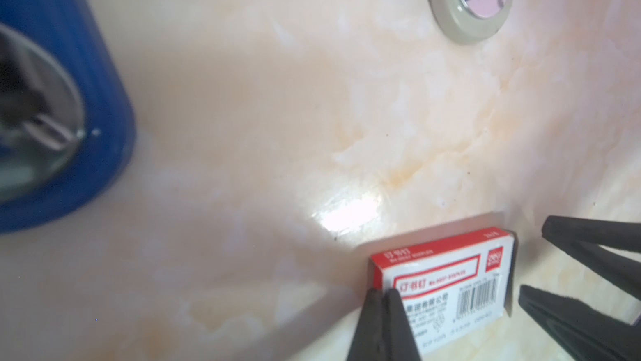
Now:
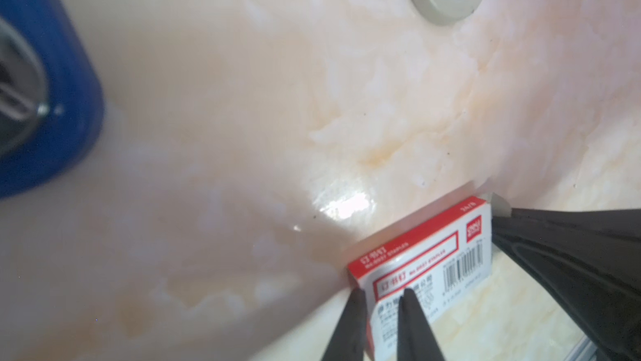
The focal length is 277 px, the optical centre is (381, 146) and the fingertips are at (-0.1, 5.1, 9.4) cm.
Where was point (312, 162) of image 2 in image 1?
[335, 183]
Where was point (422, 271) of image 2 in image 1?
[441, 286]
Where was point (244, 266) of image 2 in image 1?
[264, 286]
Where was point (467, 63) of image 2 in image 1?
[489, 82]
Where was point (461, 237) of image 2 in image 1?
[482, 263]
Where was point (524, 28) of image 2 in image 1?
[546, 45]
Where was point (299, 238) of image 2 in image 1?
[320, 258]
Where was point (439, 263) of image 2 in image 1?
[457, 284]
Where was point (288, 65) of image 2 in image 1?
[313, 88]
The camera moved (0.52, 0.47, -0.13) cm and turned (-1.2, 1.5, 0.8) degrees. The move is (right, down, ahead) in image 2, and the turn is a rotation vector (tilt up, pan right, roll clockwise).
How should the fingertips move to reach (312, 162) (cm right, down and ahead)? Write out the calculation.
In image 1: (335, 183)
Lens distortion: small, but non-square pixels can throw off triangulation
Depth ≈ 8.9 cm
Right of the camera = (x - centre x) * depth / focal length = (312 - 381) * 8.9 / 277 = -2.2 cm
Down from the camera = (y - centre y) * depth / focal length = (162 - 146) * 8.9 / 277 = 0.5 cm
Offset = (right, down, depth) - fingertips = (-2.2, 0.5, 8.9) - (-0.1, 5.1, 9.4) = (-2.1, -4.6, -0.5) cm
If I closed now, would that point be between the fingertips? no
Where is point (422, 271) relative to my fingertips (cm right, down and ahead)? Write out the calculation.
In image 1: (441, 286)
Lens distortion: small, but non-square pixels can throw off triangulation
Depth ≈ 11.1 cm
Right of the camera ≈ 1.7 cm
Down from the camera ≈ 4.7 cm
Offset = (right, down, depth) - fingertips = (1.7, 4.7, 11.1) - (-0.1, 5.1, 9.4) = (1.8, -0.4, 1.7) cm
If I closed now, would that point be between the fingertips? no
